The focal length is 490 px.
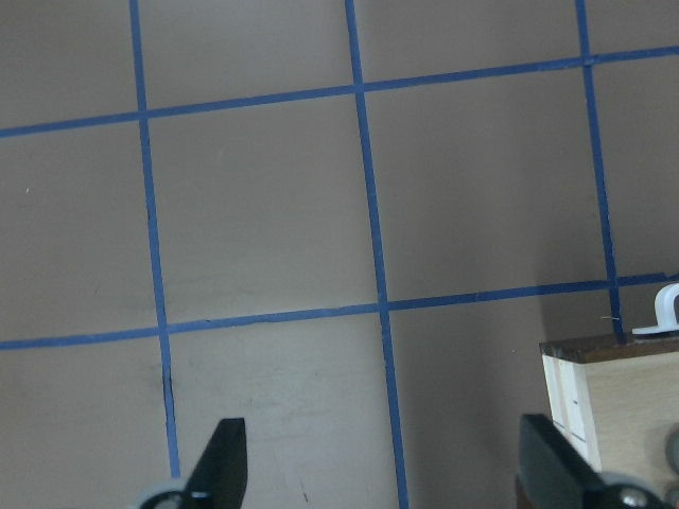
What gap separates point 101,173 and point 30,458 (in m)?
0.325

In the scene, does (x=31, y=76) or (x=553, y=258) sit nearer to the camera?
(x=553, y=258)

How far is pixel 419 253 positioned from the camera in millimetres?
524

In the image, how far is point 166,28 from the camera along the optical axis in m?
0.547

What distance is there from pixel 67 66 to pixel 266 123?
238 mm

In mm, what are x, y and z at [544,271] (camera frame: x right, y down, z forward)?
(211, 19, 517)

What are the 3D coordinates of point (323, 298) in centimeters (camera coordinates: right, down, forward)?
(-2.3, 4.8, 52.8)

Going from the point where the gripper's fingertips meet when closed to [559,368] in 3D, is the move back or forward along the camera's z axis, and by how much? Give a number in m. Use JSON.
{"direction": "forward", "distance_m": 0.218}

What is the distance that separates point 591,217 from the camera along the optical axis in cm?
51.7

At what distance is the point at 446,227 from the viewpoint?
524 mm

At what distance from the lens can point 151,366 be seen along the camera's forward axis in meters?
0.535

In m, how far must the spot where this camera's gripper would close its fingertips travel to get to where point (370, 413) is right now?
0.378

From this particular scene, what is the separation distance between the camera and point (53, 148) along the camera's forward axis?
1.801 ft

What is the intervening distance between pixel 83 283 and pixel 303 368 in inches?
10.31

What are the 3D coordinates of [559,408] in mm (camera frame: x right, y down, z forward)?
(169, 122, 385)

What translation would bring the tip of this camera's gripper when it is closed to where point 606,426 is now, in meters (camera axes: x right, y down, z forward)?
(0.198, 0.081, 0.232)

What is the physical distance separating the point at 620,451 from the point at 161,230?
0.483 m

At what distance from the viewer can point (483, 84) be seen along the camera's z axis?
0.527m

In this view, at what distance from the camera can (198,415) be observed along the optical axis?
531mm

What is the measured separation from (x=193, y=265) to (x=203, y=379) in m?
0.124

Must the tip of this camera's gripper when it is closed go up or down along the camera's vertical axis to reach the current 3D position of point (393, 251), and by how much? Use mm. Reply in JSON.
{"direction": "up", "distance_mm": 60}

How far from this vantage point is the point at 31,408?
1.772ft

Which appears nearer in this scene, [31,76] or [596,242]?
[596,242]

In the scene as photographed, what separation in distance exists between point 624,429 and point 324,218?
33.5 centimetres
